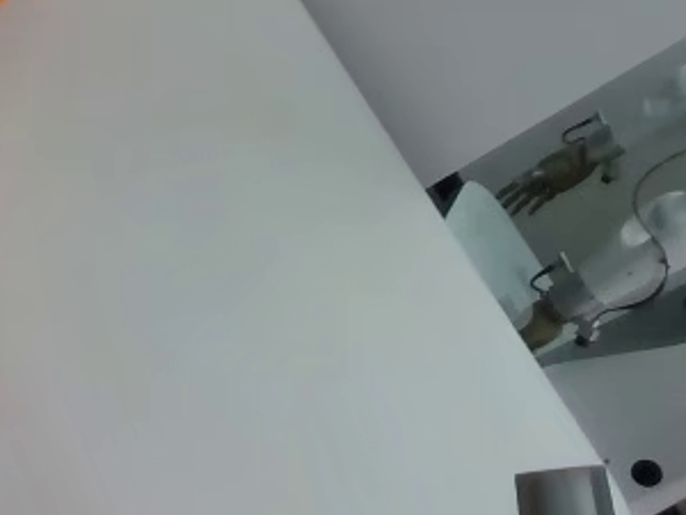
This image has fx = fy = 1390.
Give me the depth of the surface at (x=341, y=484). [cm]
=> In camera coordinates, the surface at (x=341, y=484) has a depth of 49 cm.
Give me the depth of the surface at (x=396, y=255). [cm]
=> In camera coordinates, the surface at (x=396, y=255) has a depth of 62 cm.
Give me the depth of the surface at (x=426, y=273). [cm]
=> In camera coordinates, the surface at (x=426, y=273) has a depth of 64 cm.
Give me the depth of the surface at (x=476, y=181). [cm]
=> In camera coordinates, the surface at (x=476, y=181) has a depth of 241 cm.
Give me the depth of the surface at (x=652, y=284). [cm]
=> In camera coordinates, the surface at (x=652, y=284) has a depth of 178 cm.
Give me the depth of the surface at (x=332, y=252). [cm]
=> In camera coordinates, the surface at (x=332, y=252) has a depth of 57 cm.
